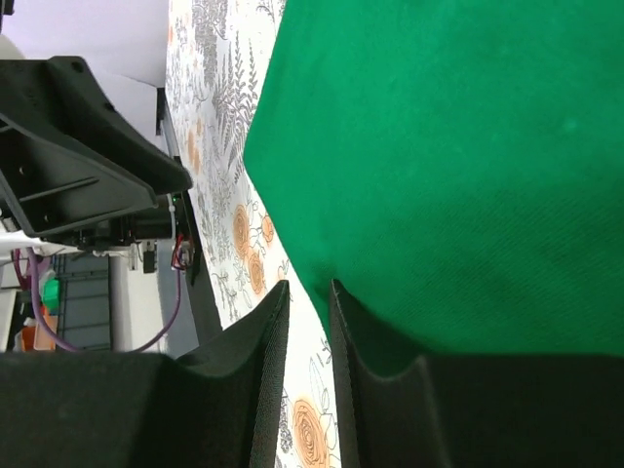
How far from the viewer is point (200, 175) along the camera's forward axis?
0.403 metres

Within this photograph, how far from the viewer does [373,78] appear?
0.115 meters

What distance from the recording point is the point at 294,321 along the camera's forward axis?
7.89 inches

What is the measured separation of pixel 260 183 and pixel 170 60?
0.493 meters

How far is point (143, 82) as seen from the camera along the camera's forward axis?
2.133ft

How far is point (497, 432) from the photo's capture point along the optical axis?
30mm

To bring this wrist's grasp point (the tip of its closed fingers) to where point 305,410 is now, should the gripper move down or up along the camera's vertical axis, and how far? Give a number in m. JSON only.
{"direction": "down", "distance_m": 0.069}

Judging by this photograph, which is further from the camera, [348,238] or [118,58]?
[118,58]

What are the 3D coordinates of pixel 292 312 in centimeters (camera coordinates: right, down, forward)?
(-1.1, 3.9, 20.4)

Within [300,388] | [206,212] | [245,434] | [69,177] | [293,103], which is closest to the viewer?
[245,434]

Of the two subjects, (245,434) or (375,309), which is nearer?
(245,434)

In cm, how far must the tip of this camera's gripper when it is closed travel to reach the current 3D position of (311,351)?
5.0

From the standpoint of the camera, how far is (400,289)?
4.26 inches

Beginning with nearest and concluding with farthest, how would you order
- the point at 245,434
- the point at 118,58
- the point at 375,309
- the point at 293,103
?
the point at 245,434 < the point at 375,309 < the point at 293,103 < the point at 118,58

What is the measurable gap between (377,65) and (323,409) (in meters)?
0.146

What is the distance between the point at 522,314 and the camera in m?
0.074

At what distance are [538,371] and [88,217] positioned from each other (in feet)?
0.807

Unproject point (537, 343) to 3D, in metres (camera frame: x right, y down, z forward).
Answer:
(0.043, 0.020, 0.072)

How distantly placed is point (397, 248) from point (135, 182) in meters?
0.161

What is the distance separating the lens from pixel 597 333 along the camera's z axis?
6.3cm

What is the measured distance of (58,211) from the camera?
23.0cm

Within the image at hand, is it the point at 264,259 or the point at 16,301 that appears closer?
the point at 264,259

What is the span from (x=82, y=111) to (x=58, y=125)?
0.017 meters

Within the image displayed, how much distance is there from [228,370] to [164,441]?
2.1cm

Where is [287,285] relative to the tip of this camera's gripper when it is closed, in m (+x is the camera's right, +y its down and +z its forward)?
(-0.008, -0.001, -0.004)

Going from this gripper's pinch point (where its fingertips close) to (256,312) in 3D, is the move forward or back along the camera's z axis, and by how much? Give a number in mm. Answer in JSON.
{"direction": "back", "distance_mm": 41}

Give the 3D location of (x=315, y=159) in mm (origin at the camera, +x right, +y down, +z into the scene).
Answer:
(1, -31, 150)
